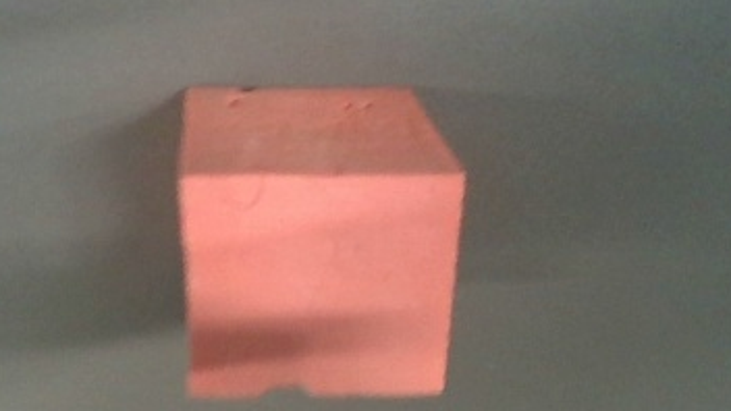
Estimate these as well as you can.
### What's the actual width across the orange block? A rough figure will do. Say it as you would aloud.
two inches

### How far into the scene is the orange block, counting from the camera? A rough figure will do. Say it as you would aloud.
seven inches

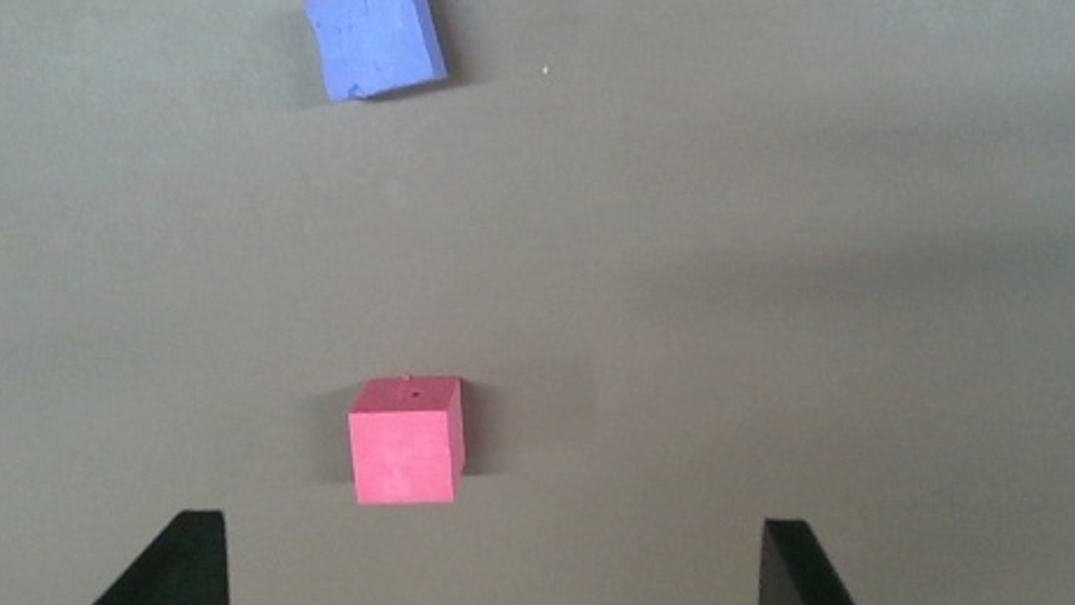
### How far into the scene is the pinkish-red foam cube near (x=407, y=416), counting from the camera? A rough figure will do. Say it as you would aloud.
twenty-one inches

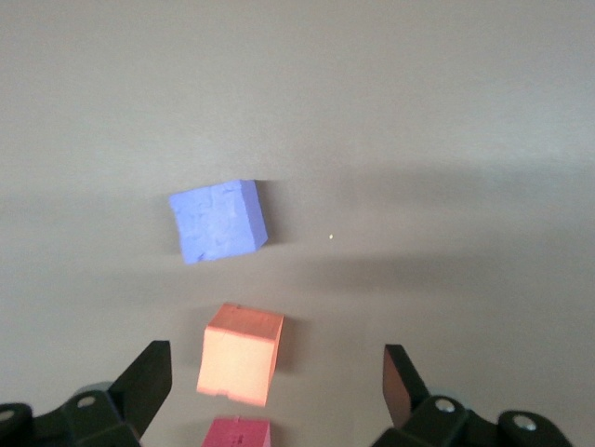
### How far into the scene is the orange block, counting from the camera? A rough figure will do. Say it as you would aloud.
twelve inches

